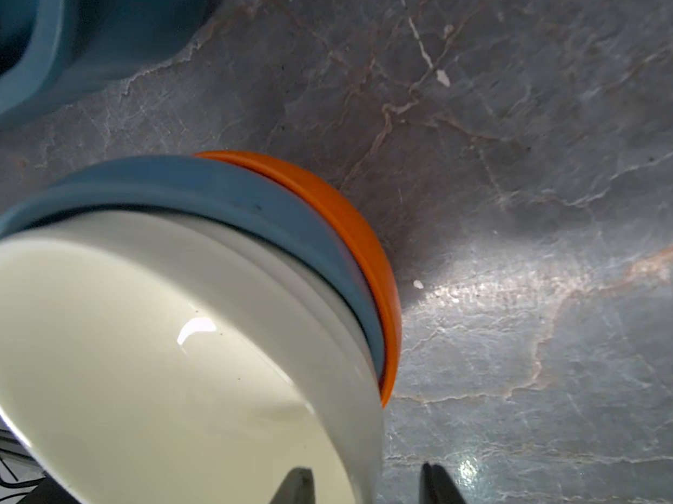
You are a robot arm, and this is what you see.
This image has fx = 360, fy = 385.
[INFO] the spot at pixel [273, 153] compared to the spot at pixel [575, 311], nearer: the spot at pixel [575, 311]
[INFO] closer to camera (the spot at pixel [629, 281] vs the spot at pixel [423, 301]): the spot at pixel [629, 281]
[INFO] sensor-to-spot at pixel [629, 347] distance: 0.128 m
